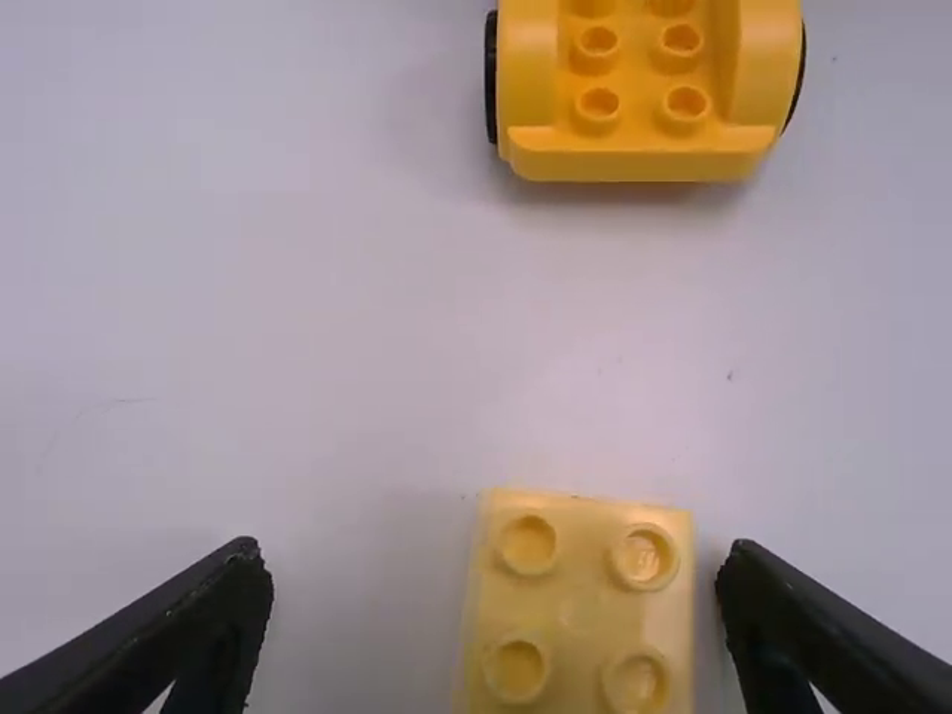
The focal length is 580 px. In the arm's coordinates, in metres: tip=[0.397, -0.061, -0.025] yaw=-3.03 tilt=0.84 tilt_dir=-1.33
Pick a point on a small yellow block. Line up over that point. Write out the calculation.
Small yellow block: at (580, 603)
Spot straight below the gripper: (491, 573)
Error right in the picture ≈ 0.014 m
Error up in the picture ≈ -0.005 m
Picture right, in the arm's axes = (cos(yaw), sin(yaw)) = (cos(-3.03), sin(-3.03)) = (-0.994, -0.111)
Picture up, in the arm's axes = (-sin(yaw), cos(yaw)) = (0.111, -0.994)
Move = error right · picture right + error up · picture up = 0.014 · (-0.994, -0.111) + (-0.005) · (0.111, -0.994) = (-0.014, 0.003) m
Target = tip + move = (0.397, -0.061) + (-0.014, 0.003) = (0.383, -0.058) m
Distance to move = √((-0.014)² + 0.003²) = 0.014 m
Already lined up (within 0.02 m)? 0.014 < 0.02, so yes
